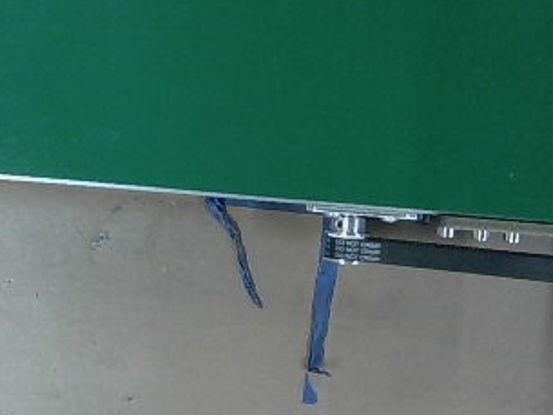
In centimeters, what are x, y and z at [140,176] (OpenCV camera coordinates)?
(-5.8, -1.3, 36.0)

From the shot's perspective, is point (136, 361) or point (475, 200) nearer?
point (475, 200)

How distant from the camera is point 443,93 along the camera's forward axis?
0.369m

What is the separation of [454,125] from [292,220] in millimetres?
104

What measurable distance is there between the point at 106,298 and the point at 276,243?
0.303 ft

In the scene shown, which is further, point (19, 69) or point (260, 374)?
point (260, 374)

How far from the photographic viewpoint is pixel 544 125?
1.223ft

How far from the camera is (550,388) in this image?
0.453 metres

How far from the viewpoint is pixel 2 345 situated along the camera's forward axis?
1.408ft

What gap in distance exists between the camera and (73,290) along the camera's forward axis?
431mm

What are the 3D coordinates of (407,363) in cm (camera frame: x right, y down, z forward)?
(6.6, 7.9, 44.6)

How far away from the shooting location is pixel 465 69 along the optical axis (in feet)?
1.212

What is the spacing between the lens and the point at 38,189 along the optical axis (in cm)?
42.7

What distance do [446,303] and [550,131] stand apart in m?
0.113

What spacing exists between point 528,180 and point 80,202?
215 mm

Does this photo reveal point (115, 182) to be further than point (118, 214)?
No

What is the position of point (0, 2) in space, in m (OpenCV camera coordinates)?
(-0.120, -0.089, 0.354)

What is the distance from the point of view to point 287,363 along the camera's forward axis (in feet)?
1.448

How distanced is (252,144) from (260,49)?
41mm

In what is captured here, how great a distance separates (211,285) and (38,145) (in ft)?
0.410

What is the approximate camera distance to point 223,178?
1.190 ft
